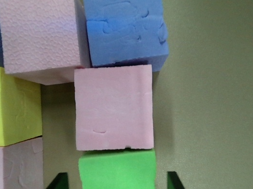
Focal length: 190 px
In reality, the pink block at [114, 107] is 5.9 centimetres wide.
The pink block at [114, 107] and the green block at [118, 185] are 5.9 centimetres apart.
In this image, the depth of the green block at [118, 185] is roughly 13.9 centimetres.
